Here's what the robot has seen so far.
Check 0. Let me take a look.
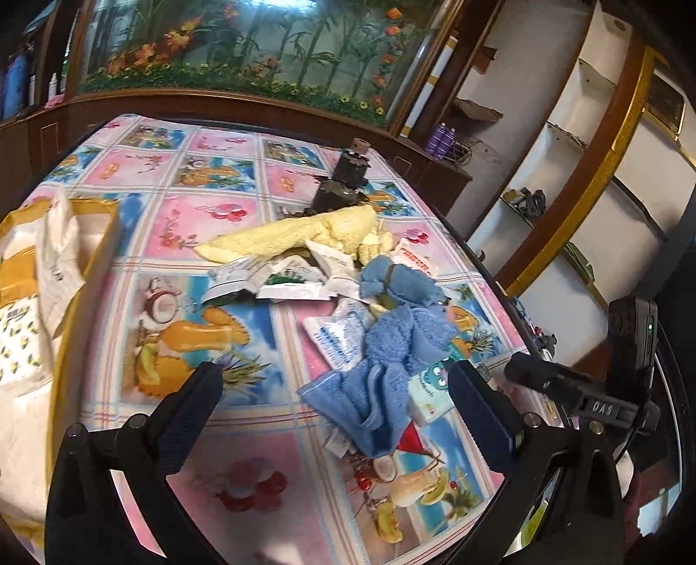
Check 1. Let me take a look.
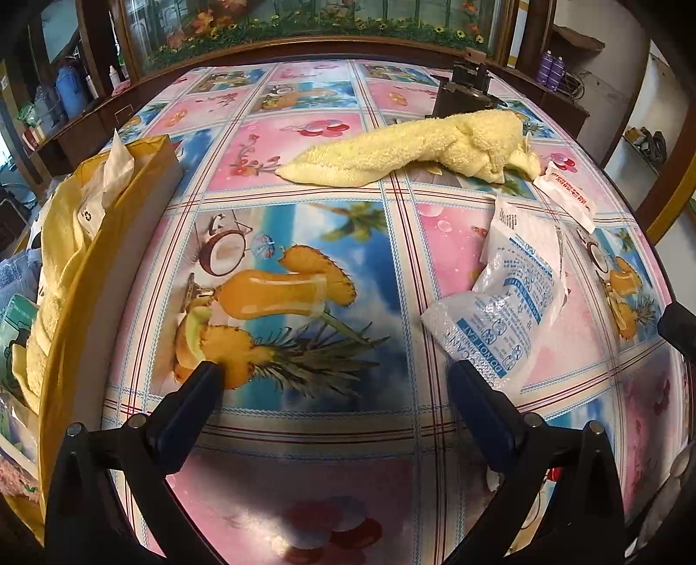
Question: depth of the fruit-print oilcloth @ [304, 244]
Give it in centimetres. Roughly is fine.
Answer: 15 cm

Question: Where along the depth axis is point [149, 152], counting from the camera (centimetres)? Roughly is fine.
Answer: 16 cm

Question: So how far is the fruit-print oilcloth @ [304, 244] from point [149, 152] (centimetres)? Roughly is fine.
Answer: 16 cm

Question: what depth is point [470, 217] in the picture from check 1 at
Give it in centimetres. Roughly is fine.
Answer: 16 cm

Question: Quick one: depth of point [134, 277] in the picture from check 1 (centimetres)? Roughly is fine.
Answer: 14 cm

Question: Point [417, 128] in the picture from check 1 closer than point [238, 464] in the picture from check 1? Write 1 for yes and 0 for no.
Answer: 0

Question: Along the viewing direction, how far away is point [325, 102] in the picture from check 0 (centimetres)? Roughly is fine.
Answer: 116 cm

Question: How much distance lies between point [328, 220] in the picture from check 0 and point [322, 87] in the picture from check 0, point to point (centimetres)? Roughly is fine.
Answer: 126 cm

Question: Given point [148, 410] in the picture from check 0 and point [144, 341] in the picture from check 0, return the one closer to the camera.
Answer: point [148, 410] in the picture from check 0

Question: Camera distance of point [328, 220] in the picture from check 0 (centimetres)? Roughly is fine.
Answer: 28 cm

